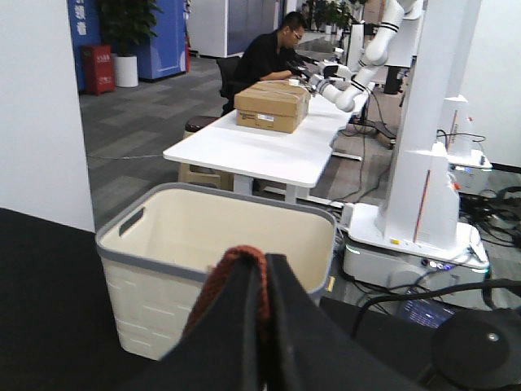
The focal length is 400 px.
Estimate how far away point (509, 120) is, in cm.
327.4
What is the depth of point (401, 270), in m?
1.942
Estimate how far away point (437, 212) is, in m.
1.863
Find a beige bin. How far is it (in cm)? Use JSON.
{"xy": [204, 245], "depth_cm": 80.6}
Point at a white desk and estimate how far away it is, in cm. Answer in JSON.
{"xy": [260, 150], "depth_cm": 161.4}
